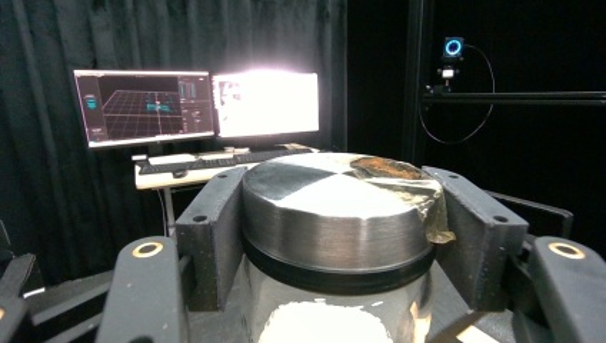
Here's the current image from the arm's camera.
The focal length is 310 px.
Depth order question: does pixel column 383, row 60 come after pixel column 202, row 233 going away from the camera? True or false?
true
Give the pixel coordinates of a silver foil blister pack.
not in this picture
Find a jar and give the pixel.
column 336, row 236
